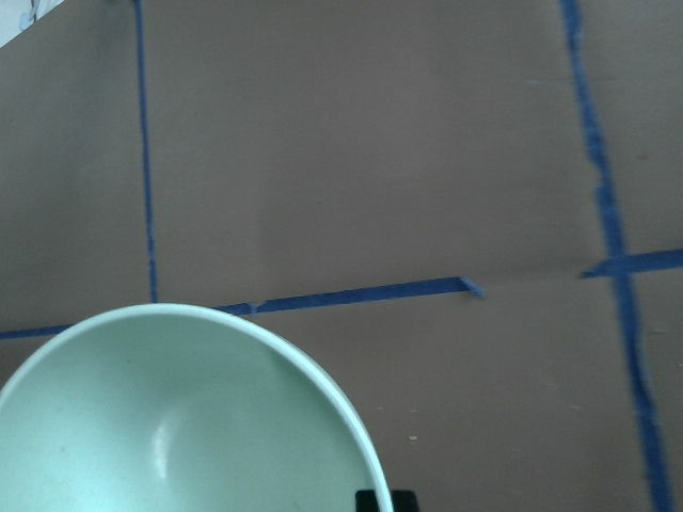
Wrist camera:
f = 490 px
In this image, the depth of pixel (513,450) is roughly 296 millimeters.
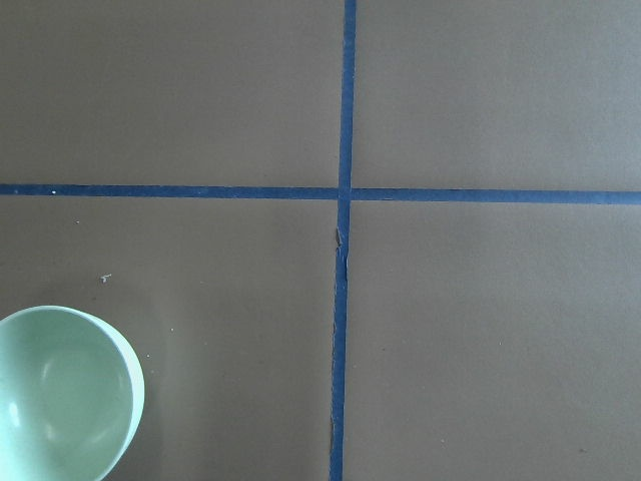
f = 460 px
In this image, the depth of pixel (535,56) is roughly 381 millimeters.
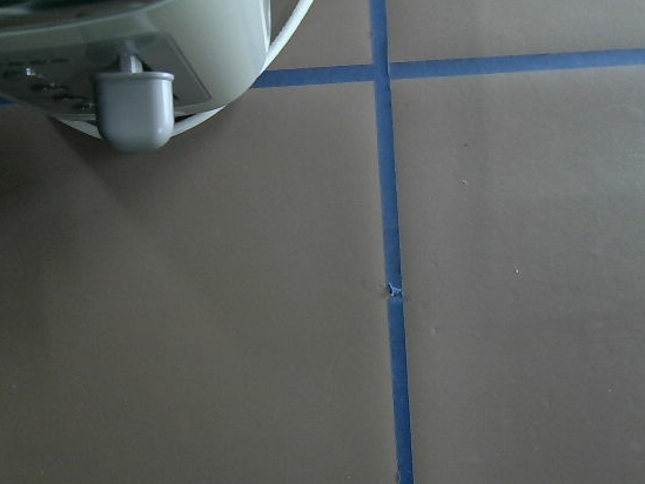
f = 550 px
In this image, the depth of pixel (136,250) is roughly 331 millimeters.
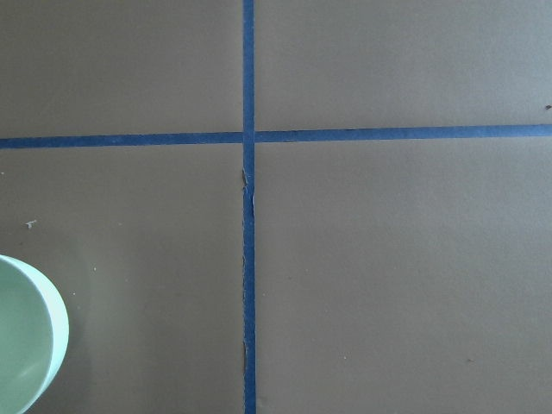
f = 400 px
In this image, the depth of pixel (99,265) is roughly 357 millimeters.
